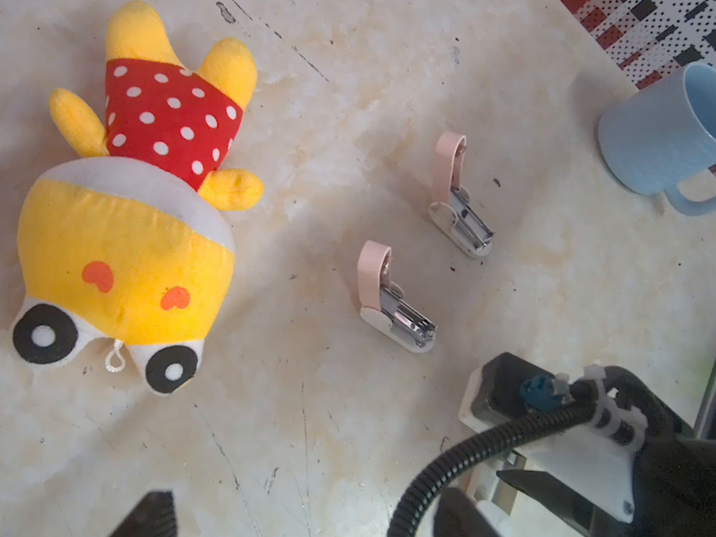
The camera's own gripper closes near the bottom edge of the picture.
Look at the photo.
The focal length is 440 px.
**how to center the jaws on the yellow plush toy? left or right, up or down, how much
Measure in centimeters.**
left by 8.3; up by 0.7

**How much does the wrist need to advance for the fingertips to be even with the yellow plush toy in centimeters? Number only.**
15.1

